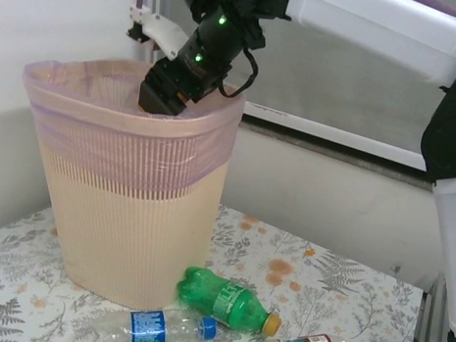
> To spot the bin seen at [135, 176] near the end of an edge-to-edge sweep of the photo, should the sweep begin at the right or left edge?
(a) left
(b) right
b
> Would cropping away the left half of this picture keep the part of the bin seen at [135, 176] in view?
(a) yes
(b) no
b
